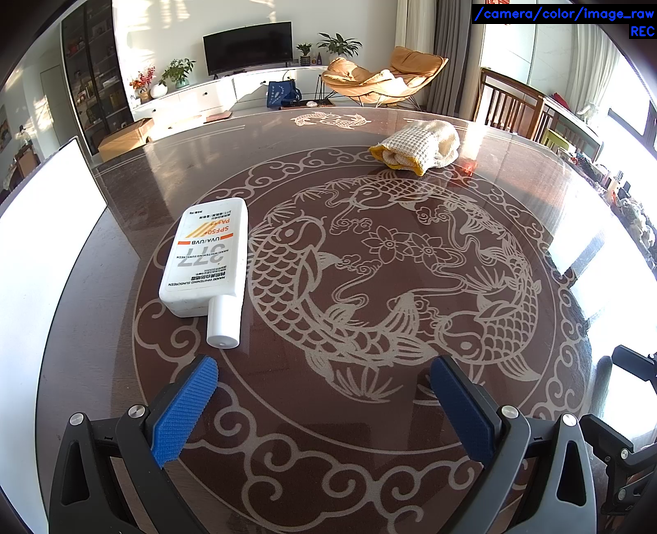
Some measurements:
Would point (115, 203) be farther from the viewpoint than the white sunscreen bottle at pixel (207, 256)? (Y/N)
Y
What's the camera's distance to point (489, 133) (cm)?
approx. 35.6cm
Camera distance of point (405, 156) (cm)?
approx. 19.6cm
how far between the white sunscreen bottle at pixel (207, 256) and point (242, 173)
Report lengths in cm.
approx. 12.6cm
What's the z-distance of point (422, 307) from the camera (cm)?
approx. 13.2cm
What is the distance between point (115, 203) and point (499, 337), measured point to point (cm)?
approx. 38.1cm
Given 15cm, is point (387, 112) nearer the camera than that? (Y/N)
N
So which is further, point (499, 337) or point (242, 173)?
point (242, 173)
